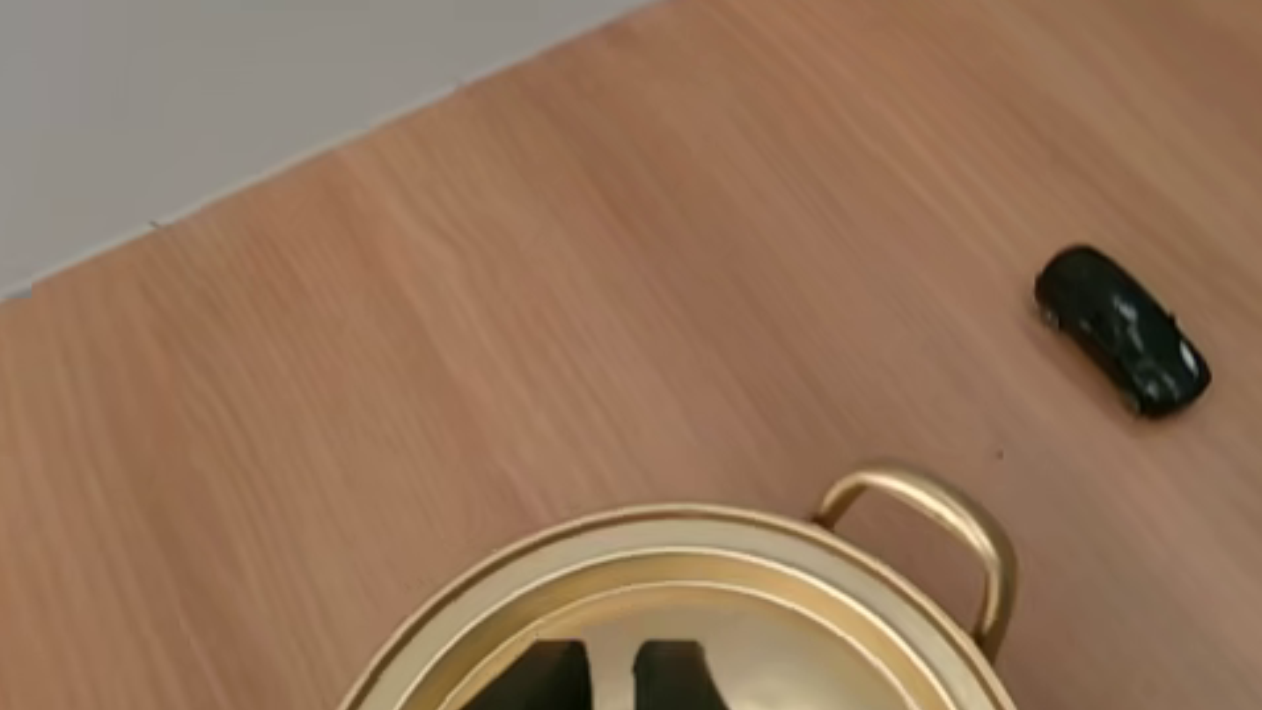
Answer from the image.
Q1. If sunlight bounced off a mirror at the lid and landed on the black toy car, which way in the frame would the reflected light travel, left or right?
A1. Right.

Q2. If the image were wrongly displayed as its mirror image, which way would one look from the black toy car to find the lid, right or left?
A2. Right.

Q3. Suppose a haze effect is added that grows stronger toward the bottom of the picture; which of the lid or the black toy car looks hazier?
A3. The lid.

